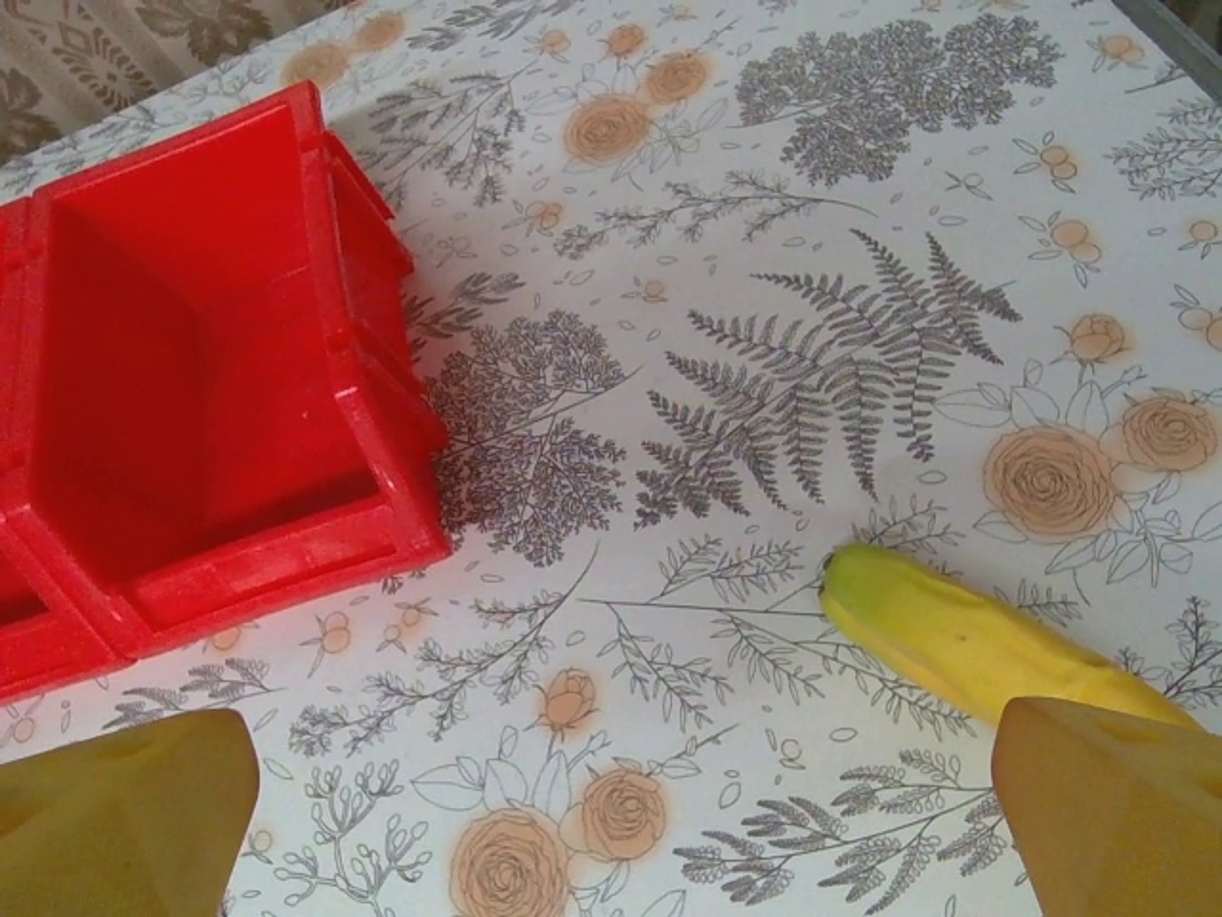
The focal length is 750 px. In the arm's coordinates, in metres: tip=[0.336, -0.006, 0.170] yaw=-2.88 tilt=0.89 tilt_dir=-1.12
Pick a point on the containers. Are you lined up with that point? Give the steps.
Containers: pixel (210, 383)
Going straight down, the gripper lands at: (734, 773)
Offset right in the image ~ -0.219 m
Offset up in the image ~ 0.165 m
Image right, in the arm's axes = (cos(yaw), sin(yaw)) = (cos(-2.88), sin(-2.88)) = (-0.966, -0.259)
Image up, in the arm's axes = (-sin(yaw), cos(yaw)) = (0.259, -0.966)
Move = offset right * image right + offset up * image up = -0.219 * (-0.966, -0.259) + 0.165 * (0.259, -0.966) = (0.254, -0.103) m
New position = tip + move = (0.336, -0.006) + (0.254, -0.103) = (0.590, -0.109) m
Length of the move = sqrt(0.254**2 + (-0.103)**2) = 0.274 m
Lined up (within 0.02 m)? 0.274 >= 0.02, so no
